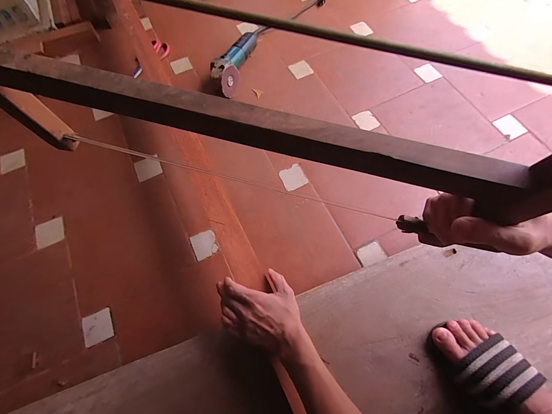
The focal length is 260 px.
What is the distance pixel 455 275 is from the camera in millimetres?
525

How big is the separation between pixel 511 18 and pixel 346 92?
3.443ft

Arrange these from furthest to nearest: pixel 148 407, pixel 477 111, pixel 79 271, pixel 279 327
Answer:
pixel 477 111, pixel 79 271, pixel 148 407, pixel 279 327

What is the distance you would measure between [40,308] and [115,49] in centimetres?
96.5

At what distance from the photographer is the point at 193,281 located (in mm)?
658

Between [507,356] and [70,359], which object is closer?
[507,356]

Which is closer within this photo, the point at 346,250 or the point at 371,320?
the point at 371,320

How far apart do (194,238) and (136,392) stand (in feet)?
1.113

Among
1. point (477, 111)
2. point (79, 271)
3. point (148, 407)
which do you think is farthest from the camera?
point (477, 111)

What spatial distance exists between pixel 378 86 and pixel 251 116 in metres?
0.836

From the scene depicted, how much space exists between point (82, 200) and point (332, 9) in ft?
3.721

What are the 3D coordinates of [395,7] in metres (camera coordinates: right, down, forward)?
(0.477, -0.802, 1.051)

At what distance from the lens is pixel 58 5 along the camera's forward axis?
103.6cm

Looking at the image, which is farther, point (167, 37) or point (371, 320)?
point (167, 37)

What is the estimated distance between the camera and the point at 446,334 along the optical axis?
1.493ft

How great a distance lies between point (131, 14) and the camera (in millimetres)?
789

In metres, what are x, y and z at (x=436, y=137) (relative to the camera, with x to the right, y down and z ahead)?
(0.495, -0.216, 0.810)

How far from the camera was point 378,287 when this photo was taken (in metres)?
0.518

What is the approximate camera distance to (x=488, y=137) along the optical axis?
2.616 feet

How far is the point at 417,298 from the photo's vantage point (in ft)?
1.667

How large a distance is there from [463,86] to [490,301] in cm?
71.0

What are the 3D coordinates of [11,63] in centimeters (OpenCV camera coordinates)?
(-23.4, -12.7, 23.2)

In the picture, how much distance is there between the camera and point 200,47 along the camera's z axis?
106.6 centimetres
